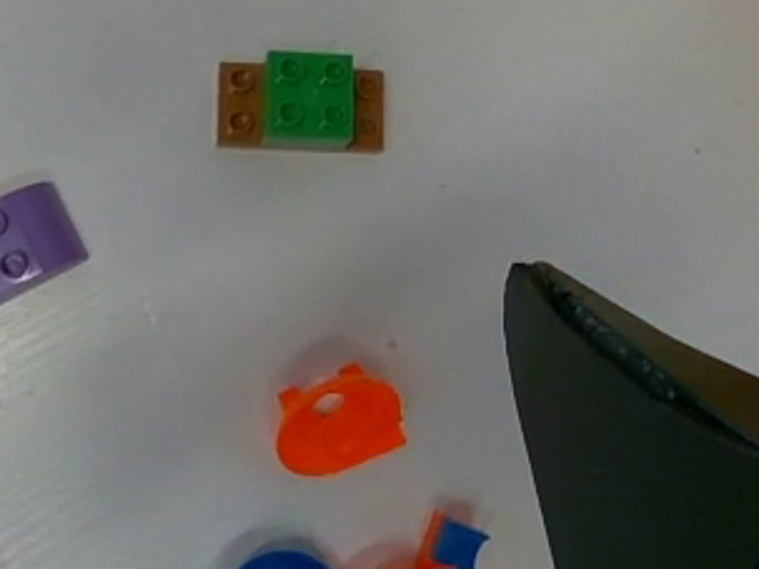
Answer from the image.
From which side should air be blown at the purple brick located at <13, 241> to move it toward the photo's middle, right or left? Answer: Left.
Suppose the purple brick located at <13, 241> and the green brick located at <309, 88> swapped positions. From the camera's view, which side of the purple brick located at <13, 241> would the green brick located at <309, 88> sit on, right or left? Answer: Left.
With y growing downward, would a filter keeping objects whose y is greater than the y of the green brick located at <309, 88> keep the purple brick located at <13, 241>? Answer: Yes.
